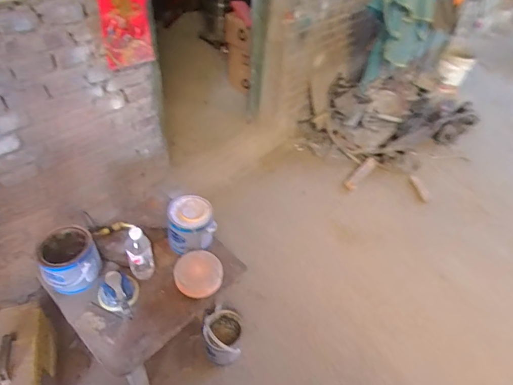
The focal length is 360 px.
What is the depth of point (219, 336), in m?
1.353
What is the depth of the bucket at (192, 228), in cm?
126.1
